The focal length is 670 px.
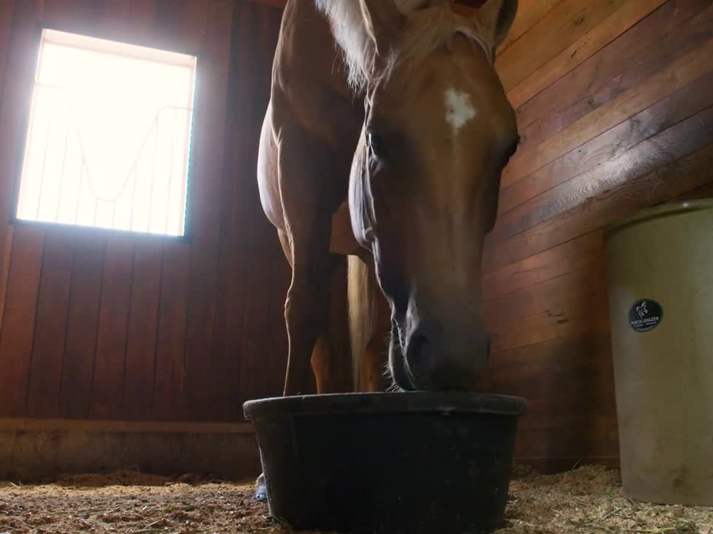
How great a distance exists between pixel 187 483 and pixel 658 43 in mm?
2404

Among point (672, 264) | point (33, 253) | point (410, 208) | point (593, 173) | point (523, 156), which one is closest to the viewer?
point (410, 208)

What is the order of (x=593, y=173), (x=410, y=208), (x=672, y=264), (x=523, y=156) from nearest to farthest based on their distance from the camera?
(x=410, y=208), (x=672, y=264), (x=593, y=173), (x=523, y=156)

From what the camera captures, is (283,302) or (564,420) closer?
(564,420)

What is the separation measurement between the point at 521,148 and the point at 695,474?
4.93ft

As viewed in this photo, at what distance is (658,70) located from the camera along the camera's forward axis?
6.15 ft

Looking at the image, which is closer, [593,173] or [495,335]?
[593,173]

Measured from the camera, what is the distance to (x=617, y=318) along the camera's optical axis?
1509 mm

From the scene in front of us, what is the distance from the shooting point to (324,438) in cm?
94

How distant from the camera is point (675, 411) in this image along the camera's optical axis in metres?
1.34

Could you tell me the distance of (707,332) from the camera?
1.31 meters

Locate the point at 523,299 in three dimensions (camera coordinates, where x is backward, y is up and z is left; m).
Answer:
(-2.40, -0.12, -0.60)

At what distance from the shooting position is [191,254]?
3430 mm

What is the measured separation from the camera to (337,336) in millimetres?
2360

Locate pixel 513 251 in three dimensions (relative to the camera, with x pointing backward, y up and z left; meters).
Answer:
(-2.50, 0.06, -0.59)

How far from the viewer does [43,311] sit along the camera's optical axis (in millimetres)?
3182

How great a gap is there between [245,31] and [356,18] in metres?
2.61

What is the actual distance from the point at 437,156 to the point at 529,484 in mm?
1326

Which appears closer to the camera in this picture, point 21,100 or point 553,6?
point 553,6

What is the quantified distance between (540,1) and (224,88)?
5.93 feet

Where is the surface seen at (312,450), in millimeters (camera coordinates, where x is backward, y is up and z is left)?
(-955, -262, 63)

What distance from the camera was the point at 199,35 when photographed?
3.70 m

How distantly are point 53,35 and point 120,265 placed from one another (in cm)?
126
